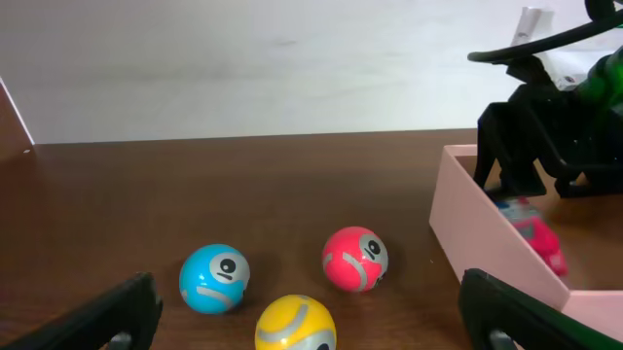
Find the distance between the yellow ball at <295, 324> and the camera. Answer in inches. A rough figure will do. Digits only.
8
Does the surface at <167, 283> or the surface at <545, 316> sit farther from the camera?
surface at <167, 283>
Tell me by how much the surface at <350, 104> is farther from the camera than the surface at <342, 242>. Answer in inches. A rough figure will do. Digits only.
13
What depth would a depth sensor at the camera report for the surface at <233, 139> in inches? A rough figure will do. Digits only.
24
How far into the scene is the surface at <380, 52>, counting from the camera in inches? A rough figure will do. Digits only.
22
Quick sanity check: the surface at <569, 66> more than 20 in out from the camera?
no
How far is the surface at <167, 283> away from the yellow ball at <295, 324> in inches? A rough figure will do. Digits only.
7
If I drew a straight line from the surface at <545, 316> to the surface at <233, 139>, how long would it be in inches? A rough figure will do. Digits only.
24
